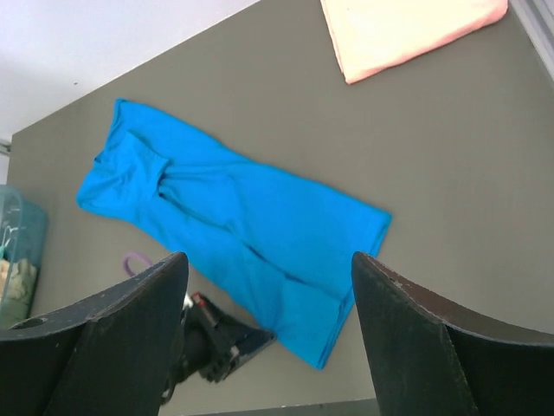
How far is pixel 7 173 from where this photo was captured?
33.98 inches

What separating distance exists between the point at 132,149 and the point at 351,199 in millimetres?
447

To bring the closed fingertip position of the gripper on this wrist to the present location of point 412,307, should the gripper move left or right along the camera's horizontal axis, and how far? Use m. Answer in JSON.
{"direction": "right", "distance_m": 0.039}

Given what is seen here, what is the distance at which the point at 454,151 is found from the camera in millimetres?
443

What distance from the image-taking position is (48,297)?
682 millimetres

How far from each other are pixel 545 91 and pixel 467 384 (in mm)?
501

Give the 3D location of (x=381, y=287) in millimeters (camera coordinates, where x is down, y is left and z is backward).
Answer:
(24, -33, -108)

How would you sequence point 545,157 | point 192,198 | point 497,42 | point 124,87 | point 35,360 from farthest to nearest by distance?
1. point 124,87
2. point 192,198
3. point 497,42
4. point 545,157
5. point 35,360

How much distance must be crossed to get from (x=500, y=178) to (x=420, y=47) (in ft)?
0.717

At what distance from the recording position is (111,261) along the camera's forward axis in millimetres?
638

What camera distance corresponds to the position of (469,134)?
44.1 cm

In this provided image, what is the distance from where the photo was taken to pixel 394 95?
0.496 metres

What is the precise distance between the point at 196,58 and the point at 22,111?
1.663 ft

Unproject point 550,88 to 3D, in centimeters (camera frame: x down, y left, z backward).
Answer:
(-15.2, -34.0, -41.8)

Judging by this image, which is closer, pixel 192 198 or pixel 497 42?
pixel 497 42

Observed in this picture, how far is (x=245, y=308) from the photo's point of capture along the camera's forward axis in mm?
500

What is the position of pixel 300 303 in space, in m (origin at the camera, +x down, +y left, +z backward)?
(0.127, -0.033, -0.466)

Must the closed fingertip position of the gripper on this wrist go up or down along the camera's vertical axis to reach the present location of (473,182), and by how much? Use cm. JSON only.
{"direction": "up", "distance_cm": 5.6}

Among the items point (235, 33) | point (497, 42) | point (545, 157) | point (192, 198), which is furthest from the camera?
point (235, 33)

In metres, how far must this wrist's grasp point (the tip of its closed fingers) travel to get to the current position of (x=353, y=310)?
0.332

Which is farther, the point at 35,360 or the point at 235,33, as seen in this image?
the point at 235,33

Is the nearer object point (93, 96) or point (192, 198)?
point (192, 198)

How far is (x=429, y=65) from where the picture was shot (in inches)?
19.12

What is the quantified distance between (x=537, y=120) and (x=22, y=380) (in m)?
0.529

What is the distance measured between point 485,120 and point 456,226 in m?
0.147

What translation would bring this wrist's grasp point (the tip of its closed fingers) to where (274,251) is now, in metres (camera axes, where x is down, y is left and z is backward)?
(0.040, -0.001, -0.351)

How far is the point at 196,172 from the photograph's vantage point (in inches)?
23.28
